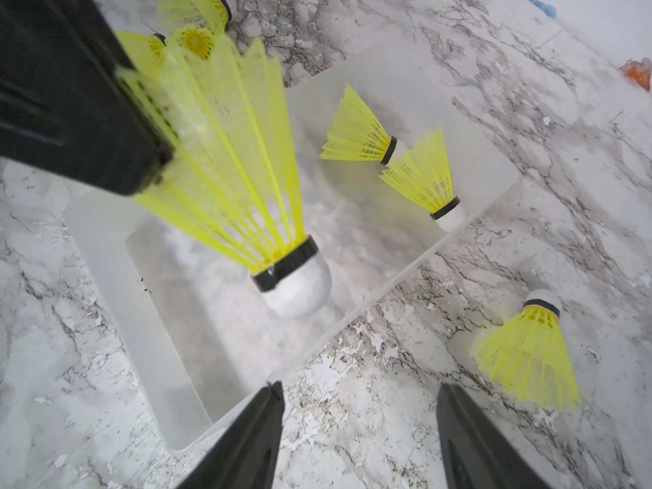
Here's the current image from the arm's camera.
What is the distance between the camera and the spot at pixel (128, 422), in millimetres?
Answer:
212 millimeters
Which is the more faraway one, the spot at pixel (196, 27) or the spot at pixel (372, 307)?
Answer:
The spot at pixel (196, 27)
What's the range from the camera to the spot at pixel (442, 57), in millimetres?
Answer:
322 millimeters
How far into the scene is the spot at pixel (117, 17), counting from the camera, in millimetres?
Answer:
344 millimeters
camera to the spot at pixel (474, 28) distance pls
Give it in millimetres.
Answer:
339 millimeters
Estimate depth: the spot at pixel (201, 403). Give it in millimetres.
Answer:
213 millimeters
how far is it the spot at pixel (117, 17) to the spot at pixel (442, 57)
Give it in millimetres.
Answer:
376 millimeters
